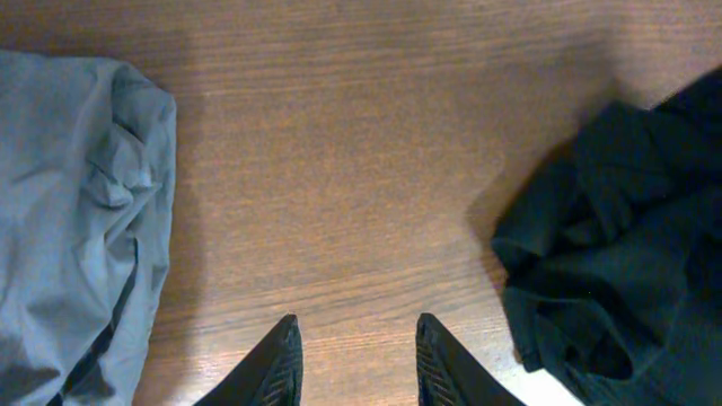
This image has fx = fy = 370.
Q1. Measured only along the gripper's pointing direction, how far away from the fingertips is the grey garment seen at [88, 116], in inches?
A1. 5.2 in.

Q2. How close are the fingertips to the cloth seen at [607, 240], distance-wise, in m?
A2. 0.199 m.

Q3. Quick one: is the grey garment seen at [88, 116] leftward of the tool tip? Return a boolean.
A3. True

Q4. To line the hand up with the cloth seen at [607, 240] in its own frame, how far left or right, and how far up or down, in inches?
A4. Right: 6.0 in; down: 1.8 in.

